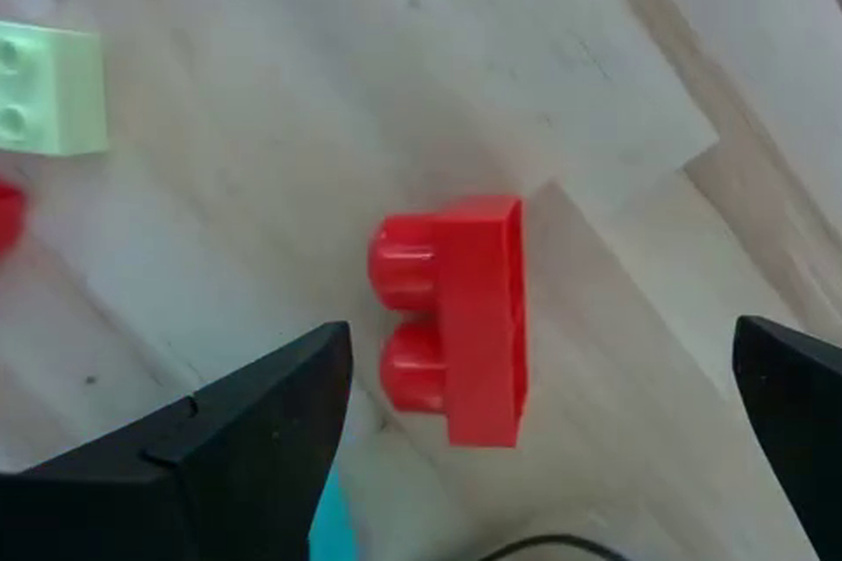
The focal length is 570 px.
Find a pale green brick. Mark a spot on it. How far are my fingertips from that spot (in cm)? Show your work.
Where the fingertips would meet: at (558, 354), depth ≈ 10.9 cm
Pale green brick: at (21, 87), depth ≈ 14.0 cm
Ahead = object depth − fingertip depth = 14.0 − 10.9 = 3.1 cm
Right of the fingertips ≈ -13.1 cm
Down from the fingertips ≈ -6.1 cm
Straight-line distance = √(ahead² + right² + down²) = √(3.1² + (-13.1)² + (-6.1)²) = 14.8 cm
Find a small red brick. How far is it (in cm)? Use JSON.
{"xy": [455, 321], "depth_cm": 14.3}
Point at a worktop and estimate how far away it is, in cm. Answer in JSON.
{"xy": [785, 171], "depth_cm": 16.2}
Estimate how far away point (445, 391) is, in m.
0.15
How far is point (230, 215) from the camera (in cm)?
16.9
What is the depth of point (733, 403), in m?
0.18
